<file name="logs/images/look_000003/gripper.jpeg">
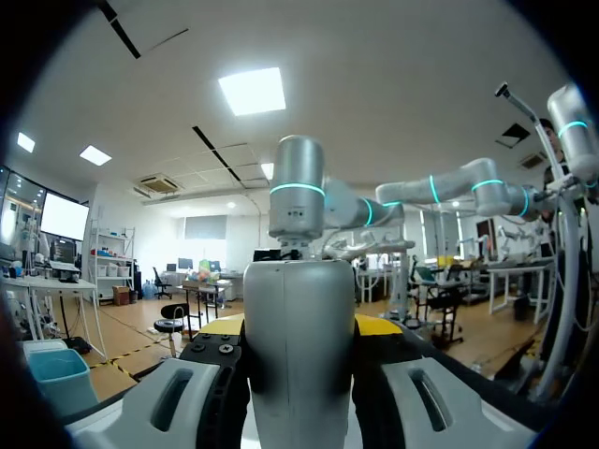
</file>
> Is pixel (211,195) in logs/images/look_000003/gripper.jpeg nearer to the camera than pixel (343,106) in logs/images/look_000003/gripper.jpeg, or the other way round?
pixel (343,106) in logs/images/look_000003/gripper.jpeg
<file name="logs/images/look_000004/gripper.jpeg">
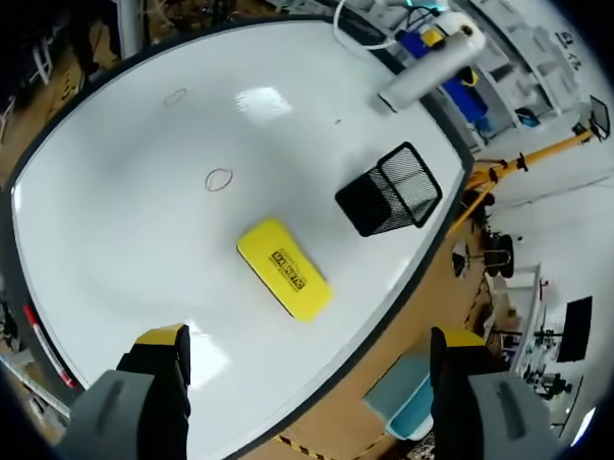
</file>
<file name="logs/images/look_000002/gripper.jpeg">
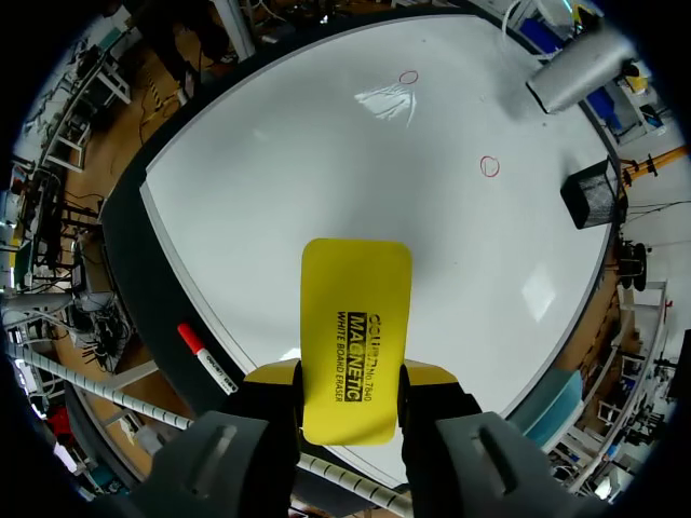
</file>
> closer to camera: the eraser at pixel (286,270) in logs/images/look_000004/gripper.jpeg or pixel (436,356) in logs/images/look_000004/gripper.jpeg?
pixel (436,356) in logs/images/look_000004/gripper.jpeg
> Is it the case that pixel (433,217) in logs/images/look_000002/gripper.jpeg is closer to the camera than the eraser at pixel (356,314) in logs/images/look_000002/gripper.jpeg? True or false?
false
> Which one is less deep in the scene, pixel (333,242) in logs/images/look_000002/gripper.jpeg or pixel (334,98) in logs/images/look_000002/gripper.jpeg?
pixel (333,242) in logs/images/look_000002/gripper.jpeg
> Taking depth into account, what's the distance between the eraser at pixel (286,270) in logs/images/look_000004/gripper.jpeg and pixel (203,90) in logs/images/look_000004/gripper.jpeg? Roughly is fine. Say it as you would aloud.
one foot
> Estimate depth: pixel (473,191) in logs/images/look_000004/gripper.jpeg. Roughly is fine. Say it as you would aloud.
five feet
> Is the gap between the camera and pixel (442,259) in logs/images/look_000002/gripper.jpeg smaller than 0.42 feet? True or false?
false
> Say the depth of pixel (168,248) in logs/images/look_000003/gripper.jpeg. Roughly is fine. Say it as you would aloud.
sixteen feet
